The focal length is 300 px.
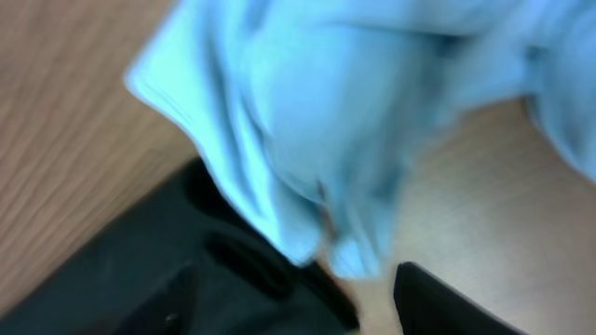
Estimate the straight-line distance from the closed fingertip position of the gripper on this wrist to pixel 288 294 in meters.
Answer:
0.117

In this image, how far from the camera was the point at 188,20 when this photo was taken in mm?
141

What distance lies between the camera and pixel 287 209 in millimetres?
169

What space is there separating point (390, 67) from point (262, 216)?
10.2 centimetres

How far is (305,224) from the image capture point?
17.2 cm

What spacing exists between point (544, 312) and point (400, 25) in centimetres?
17.6

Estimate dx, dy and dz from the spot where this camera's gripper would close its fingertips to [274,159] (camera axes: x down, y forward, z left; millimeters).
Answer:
(-38, 63, 11)

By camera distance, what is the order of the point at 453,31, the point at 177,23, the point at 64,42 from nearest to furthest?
the point at 453,31, the point at 177,23, the point at 64,42

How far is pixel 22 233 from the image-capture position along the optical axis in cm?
23.8

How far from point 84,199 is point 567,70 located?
0.276 metres

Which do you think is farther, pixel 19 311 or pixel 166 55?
pixel 19 311

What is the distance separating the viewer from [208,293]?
0.215 meters

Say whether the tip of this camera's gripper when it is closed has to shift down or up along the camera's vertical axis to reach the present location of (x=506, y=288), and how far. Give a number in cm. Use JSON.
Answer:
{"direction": "down", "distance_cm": 3.4}

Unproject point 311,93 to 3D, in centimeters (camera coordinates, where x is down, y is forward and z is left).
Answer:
(-3.5, 14.3, -0.8)

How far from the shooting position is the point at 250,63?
142 millimetres

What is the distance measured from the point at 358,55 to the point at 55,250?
0.270 metres

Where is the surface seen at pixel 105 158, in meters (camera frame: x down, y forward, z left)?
(-0.005, 0.193, 0.122)

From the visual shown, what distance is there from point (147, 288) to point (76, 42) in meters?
0.174

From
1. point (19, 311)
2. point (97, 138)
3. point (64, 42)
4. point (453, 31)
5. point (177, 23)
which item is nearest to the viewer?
point (453, 31)

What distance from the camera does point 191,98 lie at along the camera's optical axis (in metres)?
0.155

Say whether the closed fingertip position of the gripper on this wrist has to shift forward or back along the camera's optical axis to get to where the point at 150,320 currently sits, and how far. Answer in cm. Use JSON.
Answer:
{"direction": "back", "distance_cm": 2.9}

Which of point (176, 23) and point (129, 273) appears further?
point (129, 273)

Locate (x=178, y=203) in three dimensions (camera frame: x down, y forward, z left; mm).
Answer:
(24, 192, 74)

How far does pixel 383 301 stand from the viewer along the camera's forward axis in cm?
18.9

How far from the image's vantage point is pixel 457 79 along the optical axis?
0.128 m

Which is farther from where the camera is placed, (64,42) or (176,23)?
(64,42)

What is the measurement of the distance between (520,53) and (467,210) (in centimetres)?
7.7
